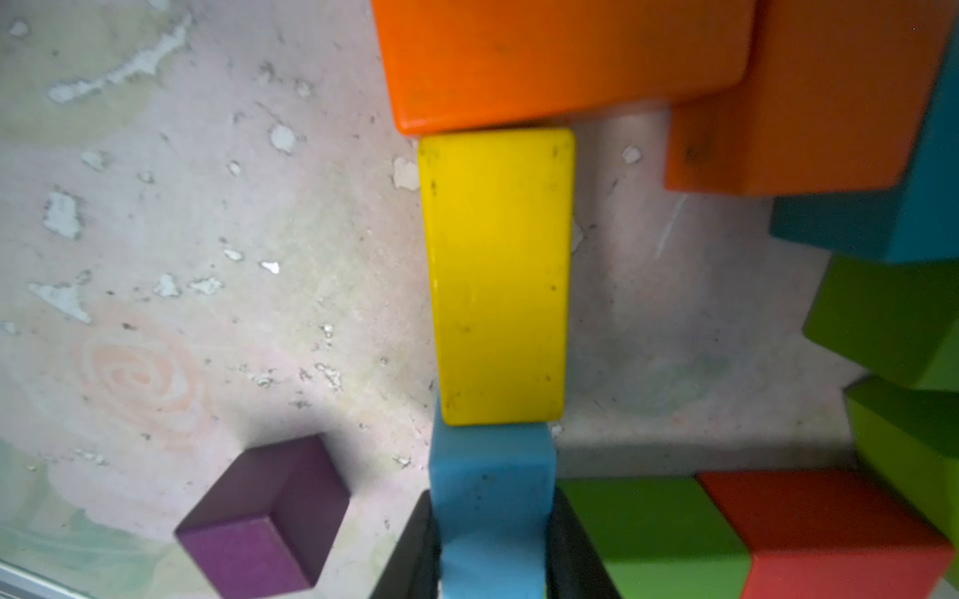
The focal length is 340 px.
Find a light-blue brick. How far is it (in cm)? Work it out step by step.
Location: (490, 483)
Edge pixels: (430, 498), (553, 505)
Apparent span = √((553 − 430)² + (505 − 498)²) = 123 px
True span ≈ 2.9 cm
Distance from the camera = focal length × true span ÷ apparent span = 340 × 2.9 ÷ 123 = 8.0 cm
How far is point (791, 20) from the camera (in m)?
0.05
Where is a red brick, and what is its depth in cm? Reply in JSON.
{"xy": [825, 529], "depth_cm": 10.1}
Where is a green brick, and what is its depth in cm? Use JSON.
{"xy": [653, 533], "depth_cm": 10.3}
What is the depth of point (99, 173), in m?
0.08
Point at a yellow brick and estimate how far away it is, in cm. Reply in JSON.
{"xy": [498, 275], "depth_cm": 6.6}
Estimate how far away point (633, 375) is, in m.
0.11
